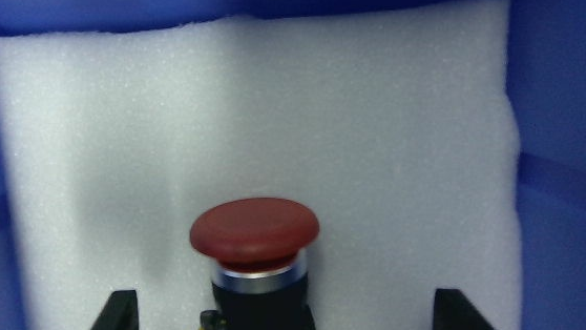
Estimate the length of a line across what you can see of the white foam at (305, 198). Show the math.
Actual size ≈ 17.1 cm
Edges: (15, 222), (515, 181)
Size in pixels = √((515 - 15)² + (222 - 181)²) = 502 px
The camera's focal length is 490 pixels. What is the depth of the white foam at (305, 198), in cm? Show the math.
Distance from the camera = focal length · actual size / size in pixels = 490 · 17.1 / 502 = 16.7 cm
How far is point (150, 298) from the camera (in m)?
0.171
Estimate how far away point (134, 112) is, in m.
0.163
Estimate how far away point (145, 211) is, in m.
0.167
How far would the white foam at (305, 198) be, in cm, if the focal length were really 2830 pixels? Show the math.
Distance from the camera = focal length · actual size / size in pixels = 2830 · 17.1 / 502 = 96.4 cm
